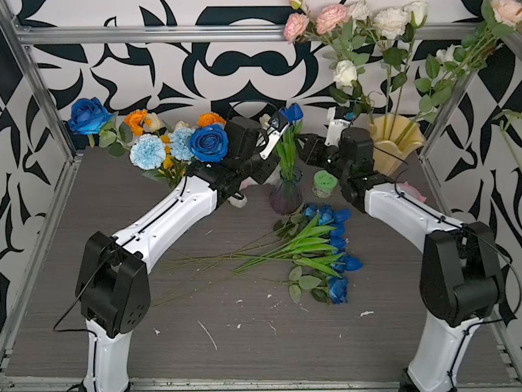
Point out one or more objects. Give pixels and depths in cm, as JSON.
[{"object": "dark purple glass vase", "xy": [286, 197], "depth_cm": 103.3}, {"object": "white rose stems", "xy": [383, 34], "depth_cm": 89.5}]
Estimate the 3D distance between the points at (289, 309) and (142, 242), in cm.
51.2
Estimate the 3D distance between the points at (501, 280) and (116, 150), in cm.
66.9
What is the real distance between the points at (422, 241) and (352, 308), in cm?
39.5
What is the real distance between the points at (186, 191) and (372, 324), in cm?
59.0
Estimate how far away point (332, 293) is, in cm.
88.2
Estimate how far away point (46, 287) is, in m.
0.944
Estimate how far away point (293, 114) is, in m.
0.919
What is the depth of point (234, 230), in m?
1.045
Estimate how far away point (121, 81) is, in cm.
107.5
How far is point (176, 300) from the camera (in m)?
0.912
